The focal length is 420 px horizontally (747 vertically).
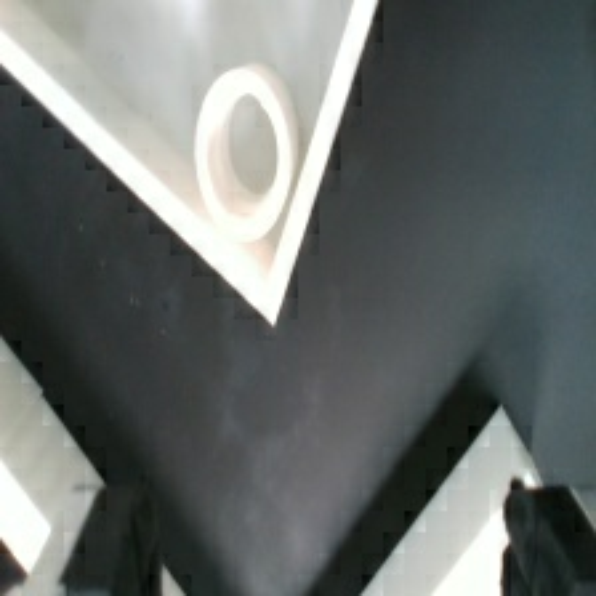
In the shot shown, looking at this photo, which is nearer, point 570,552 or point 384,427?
point 570,552

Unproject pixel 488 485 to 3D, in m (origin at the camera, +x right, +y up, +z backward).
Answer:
(0.076, -0.045, -0.173)

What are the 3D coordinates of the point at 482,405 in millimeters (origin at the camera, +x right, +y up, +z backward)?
(78, -27, -183)

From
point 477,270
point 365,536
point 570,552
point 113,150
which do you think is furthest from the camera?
point 365,536

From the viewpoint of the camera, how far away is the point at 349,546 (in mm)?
203

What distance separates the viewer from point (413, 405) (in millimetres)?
185

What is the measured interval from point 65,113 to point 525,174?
0.169m

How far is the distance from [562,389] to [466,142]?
0.244 ft

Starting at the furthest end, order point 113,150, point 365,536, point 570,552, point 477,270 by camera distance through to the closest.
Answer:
point 365,536
point 477,270
point 113,150
point 570,552

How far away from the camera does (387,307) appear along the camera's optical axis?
178 millimetres

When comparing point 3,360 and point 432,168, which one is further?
point 3,360

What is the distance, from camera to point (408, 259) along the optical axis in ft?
0.569

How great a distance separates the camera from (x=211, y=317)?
0.187 meters

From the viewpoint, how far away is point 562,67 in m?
0.155

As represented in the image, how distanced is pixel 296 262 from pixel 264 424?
0.047 metres

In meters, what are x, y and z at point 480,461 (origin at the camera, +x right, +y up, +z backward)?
(0.076, -0.041, -0.180)

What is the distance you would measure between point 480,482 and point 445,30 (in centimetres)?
10.3

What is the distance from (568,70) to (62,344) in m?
0.221

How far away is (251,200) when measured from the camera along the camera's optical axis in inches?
6.46

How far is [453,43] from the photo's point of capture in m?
0.157

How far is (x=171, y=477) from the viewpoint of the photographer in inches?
8.02

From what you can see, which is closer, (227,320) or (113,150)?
(113,150)

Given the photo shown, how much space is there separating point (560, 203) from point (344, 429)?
0.333 feet
